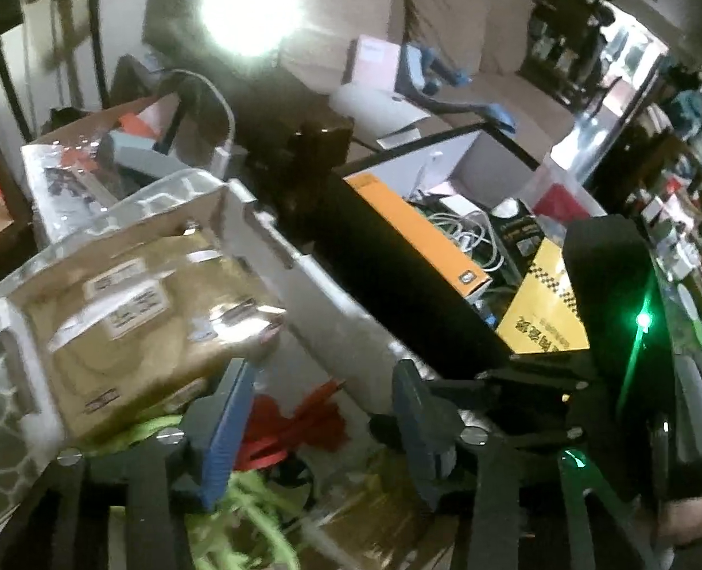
The spot at (271,349) sits 8.3 inches from the camera.
The depth of the spot at (353,45) is 29.9 inches.
The direct distance between the spot at (271,349) and the spot at (353,45) works out to 33.5 inches.
